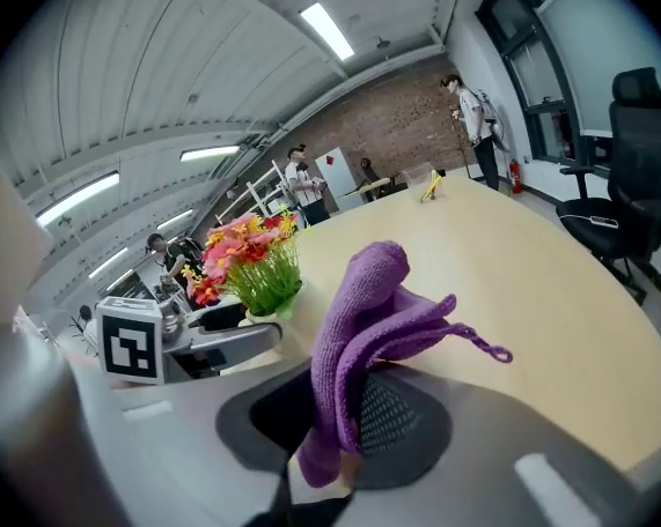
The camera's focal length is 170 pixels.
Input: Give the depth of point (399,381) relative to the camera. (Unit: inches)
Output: 2.9 in.
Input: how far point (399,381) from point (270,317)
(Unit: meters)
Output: 0.164 m.
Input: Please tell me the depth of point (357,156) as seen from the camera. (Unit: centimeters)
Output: 337.8 cm.
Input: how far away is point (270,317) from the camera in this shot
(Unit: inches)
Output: 7.8 in.
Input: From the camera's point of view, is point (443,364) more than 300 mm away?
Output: No.
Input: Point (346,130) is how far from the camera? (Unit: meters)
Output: 3.157 m.
